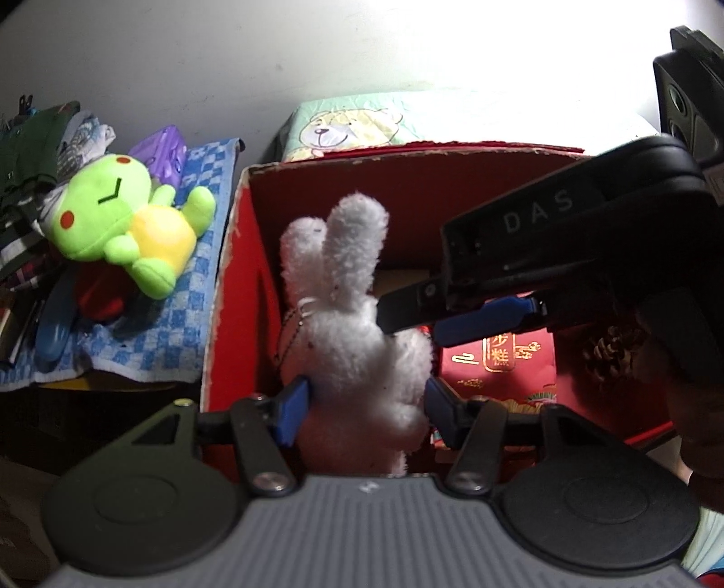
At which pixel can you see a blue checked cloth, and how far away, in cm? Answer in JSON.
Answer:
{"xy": [149, 343], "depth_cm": 28.1}

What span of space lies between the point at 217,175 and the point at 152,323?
0.237 m

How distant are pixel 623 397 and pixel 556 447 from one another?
8.42 inches

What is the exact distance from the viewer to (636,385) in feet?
0.665

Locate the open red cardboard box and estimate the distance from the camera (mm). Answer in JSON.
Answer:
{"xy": [231, 294], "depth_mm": 147}

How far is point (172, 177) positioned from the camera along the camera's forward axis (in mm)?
384

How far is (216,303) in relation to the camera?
134 mm

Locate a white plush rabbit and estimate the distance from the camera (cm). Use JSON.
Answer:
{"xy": [353, 343], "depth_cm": 14.1}

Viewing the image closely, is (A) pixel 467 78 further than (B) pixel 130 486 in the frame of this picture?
Yes

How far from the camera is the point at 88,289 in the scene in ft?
0.871

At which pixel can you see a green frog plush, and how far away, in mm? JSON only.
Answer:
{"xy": [117, 217], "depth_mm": 246}

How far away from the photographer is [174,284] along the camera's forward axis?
0.284 meters

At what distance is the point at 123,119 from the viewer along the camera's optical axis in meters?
0.443

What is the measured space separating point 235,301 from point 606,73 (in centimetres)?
77.5

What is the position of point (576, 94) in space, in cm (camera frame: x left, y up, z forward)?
(-41.9, 42.5, 49.7)

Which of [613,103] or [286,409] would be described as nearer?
[286,409]

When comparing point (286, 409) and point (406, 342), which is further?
point (406, 342)

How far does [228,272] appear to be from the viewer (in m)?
0.147

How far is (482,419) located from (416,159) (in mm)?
154

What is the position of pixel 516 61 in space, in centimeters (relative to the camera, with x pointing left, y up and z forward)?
(-26.1, 43.6, 45.4)

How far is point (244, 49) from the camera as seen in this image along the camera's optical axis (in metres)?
0.404
